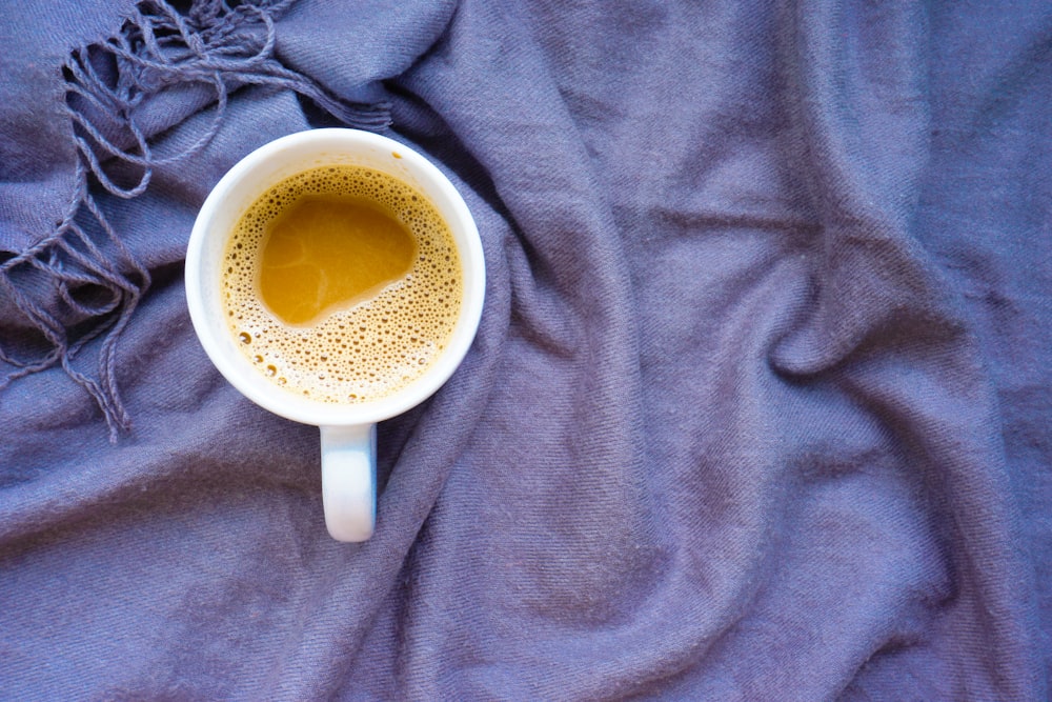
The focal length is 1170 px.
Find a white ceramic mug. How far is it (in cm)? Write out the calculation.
Location: (327, 416)
Edge pixels: (308, 132), (356, 539)
Size in the image = √((356 − 308)² + (539 − 132)²) = 410 px
Real size ≈ 11.9 cm
Distance from the camera = focal length × real size / size in the image = 1170 × 11.9 / 410 = 34.0 cm
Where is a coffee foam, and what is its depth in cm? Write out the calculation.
Location: (359, 328)
Edge pixels: (230, 326), (460, 272)
Size in the image = √((460 − 230)² + (326 − 272)²) = 236 px
Real size ≈ 7.3 cm
Distance from the camera = focal length × real size / size in the image = 1170 × 7.3 / 236 = 36.2 cm
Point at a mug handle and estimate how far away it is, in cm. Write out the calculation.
Location: (349, 481)
Edge pixels: (348, 426), (350, 541)
Size in the image = √((350 − 348)² + (541 − 426)²) = 115 px
Real size ≈ 3.2 cm
Distance from the camera = focal length × real size / size in the image = 1170 × 3.2 / 115 = 32.6 cm
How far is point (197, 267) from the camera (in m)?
0.333
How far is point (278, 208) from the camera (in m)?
0.361
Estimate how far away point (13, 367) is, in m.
0.377
